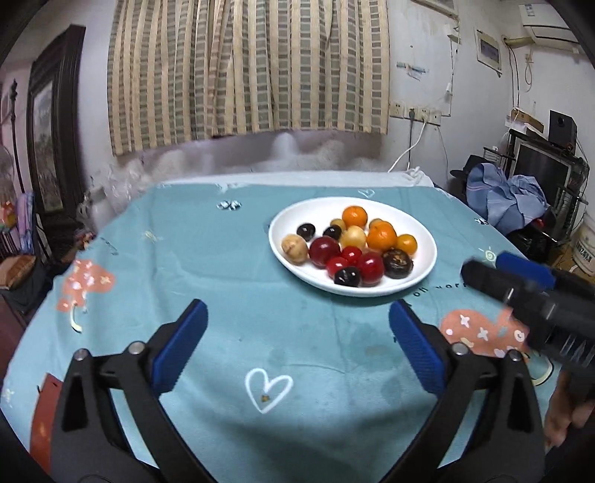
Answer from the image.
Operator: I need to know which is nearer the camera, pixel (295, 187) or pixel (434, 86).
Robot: Pixel (295, 187)
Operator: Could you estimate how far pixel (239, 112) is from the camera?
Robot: About 81.8 cm
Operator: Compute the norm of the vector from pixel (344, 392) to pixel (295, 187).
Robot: About 49.0 cm
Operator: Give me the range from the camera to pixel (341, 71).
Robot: About 77.5 cm
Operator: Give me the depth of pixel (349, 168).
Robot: About 114.1 cm
